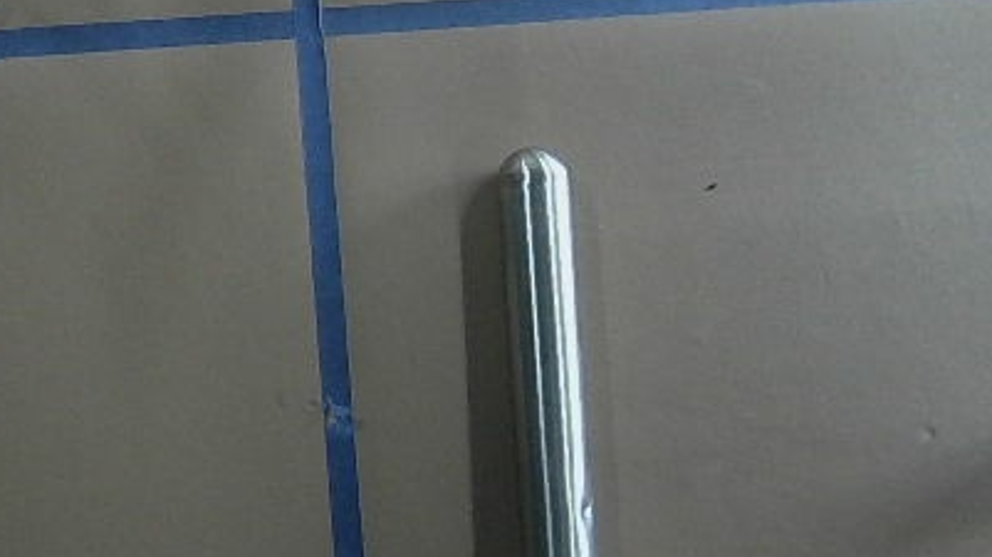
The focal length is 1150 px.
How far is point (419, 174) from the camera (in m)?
0.393
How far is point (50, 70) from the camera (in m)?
0.387
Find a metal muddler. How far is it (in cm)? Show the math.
Position in the image: (535, 181)
Edge pixels: (519, 437), (583, 433)
Apparent size = sqrt((583 - 519)^2 + (437 - 433)^2) = 64 px
True size ≈ 2.1 cm
Distance = focal length * true size / apparent size = 1150 * 2.1 / 64 = 37.7 cm
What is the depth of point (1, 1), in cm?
38.7
